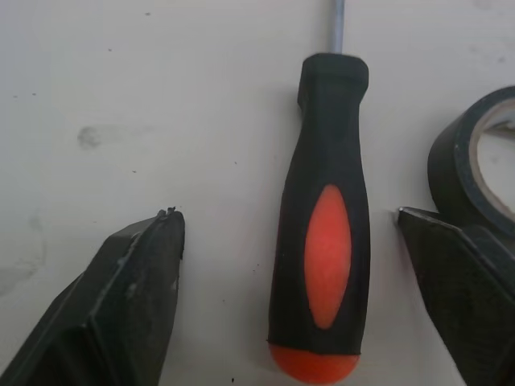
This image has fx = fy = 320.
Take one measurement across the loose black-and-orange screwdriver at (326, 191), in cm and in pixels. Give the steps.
Physical size ≈ 2.3 cm
Edges: (285, 187), (366, 195)
Size in the image = √((366 − 285)² + (195 − 187)²) = 81 px
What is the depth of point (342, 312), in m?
0.076
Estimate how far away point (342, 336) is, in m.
0.075
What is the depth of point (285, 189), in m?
0.092
